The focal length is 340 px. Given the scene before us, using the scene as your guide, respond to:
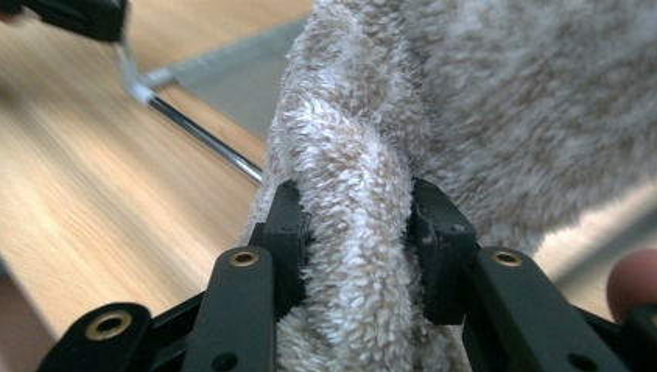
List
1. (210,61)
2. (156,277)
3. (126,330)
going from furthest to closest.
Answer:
(210,61) > (156,277) > (126,330)

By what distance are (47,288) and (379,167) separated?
0.15 meters

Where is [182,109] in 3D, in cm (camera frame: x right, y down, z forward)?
(-10.1, -5.3, 23.4)

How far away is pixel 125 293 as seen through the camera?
0.15m

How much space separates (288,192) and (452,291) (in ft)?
0.16

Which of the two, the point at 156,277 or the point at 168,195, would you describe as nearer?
the point at 156,277

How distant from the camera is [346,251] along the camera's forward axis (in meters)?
0.08

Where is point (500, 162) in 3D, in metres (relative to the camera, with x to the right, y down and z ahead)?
(0.052, -0.007, 0.103)

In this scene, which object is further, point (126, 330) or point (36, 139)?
point (36, 139)

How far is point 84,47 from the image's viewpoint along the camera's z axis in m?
0.27

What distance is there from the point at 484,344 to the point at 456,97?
68 mm

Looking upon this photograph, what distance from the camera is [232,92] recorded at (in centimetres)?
25.6

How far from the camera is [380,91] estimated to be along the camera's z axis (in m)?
0.10

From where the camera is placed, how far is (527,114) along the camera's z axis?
94mm

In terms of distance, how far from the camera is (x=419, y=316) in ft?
0.26

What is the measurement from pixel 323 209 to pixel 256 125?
0.17 m

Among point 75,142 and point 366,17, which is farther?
point 75,142

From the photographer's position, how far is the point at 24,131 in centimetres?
20.1

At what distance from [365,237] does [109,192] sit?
0.534ft

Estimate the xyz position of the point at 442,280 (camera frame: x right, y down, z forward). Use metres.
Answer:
(0.026, 0.022, 0.077)

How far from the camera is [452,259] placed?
75 millimetres

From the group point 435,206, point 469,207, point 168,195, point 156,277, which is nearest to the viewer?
point 435,206

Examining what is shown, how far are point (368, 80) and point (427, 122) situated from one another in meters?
0.02
